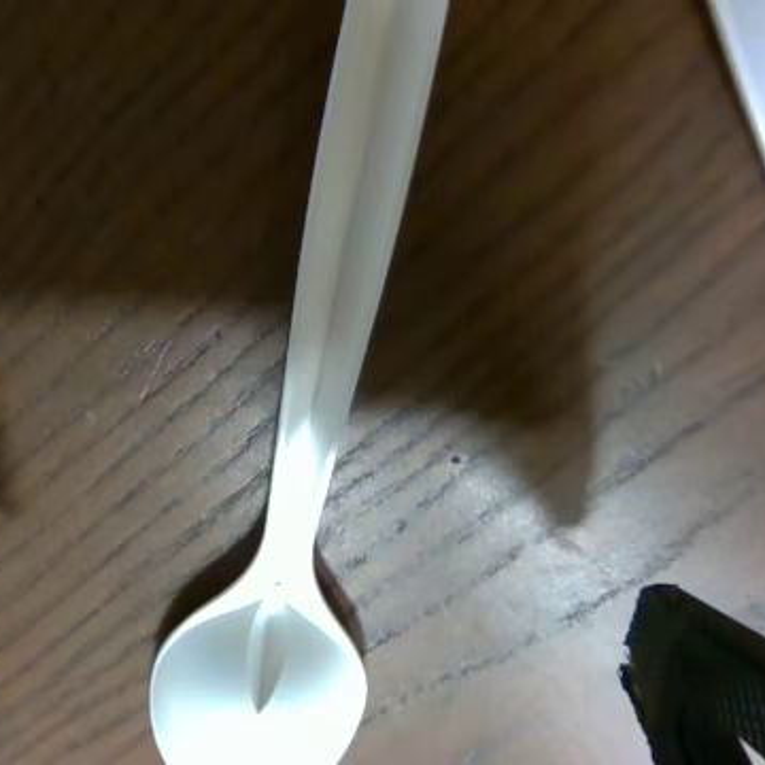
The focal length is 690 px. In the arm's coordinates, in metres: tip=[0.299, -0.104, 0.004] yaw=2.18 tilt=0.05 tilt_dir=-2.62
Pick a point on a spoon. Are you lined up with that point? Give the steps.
Spoon: pixel (258, 672)
Spot straight below the gripper: (300, 562)
Error right in the image ≈ -0.007 m
Error up in the image ≈ -0.024 m
Image right, in the arm's axes = (cos(yaw), sin(yaw)) = (cos(2.18), sin(2.18)) = (-0.572, 0.820)
Image up, in the arm's axes = (-sin(yaw), cos(yaw)) = (-0.820, -0.572)
Move = error right × image right + error up × image up = -0.007 × (-0.572, 0.820) + (-0.024) × (-0.820, -0.572) = (0.024, 0.008) m
New position = tip + move = (0.299, -0.104) + (0.024, 0.008) = (0.323, -0.096) m
Length of the move = √(0.024² + 0.008²) = 0.025 m
Lined up (within 0.02 m)? 0.025 ≥ 0.02, so no
